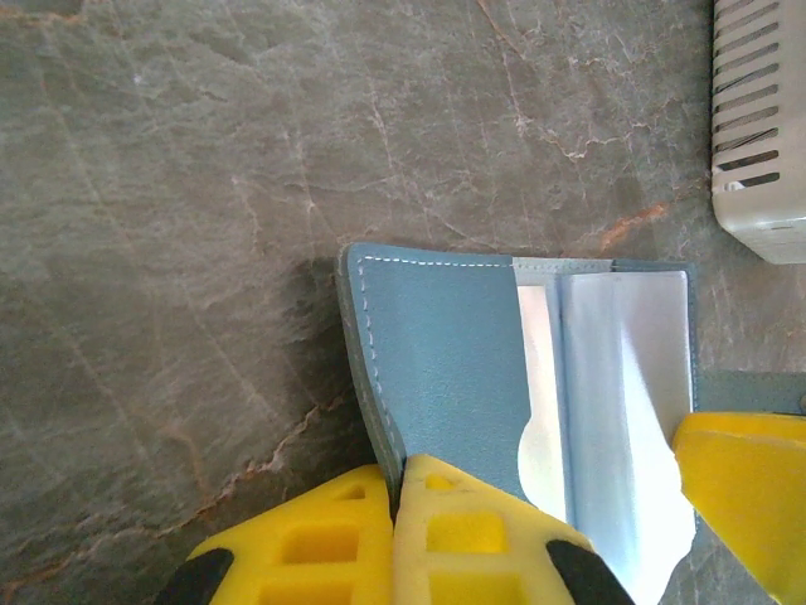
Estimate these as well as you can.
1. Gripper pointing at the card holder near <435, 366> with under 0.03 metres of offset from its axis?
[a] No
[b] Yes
[b]
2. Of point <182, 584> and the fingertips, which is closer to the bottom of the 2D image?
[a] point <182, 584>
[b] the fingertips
[a]
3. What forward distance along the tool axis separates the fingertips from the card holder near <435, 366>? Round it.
0.02 metres
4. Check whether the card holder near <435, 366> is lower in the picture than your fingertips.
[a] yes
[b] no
[b]
